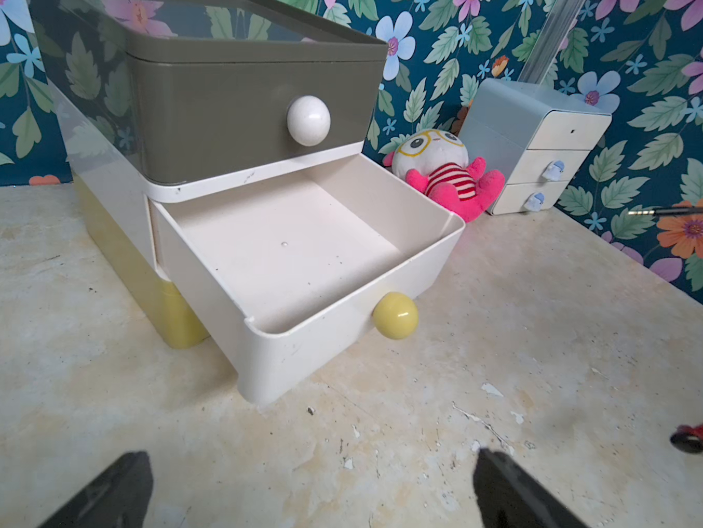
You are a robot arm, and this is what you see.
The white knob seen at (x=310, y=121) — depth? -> Roughly 8.9 inches from the viewpoint.
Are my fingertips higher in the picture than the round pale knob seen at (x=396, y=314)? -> No.
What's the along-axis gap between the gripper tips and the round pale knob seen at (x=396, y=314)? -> 4.9 inches from the fingertips.
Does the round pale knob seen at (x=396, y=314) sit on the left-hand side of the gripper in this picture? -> no
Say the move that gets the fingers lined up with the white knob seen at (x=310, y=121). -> It needs 0.2 inches left and 2.7 inches up.
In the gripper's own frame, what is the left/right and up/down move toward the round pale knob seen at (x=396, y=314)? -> It's 1.9 inches right and 1.4 inches down in the gripper's frame.
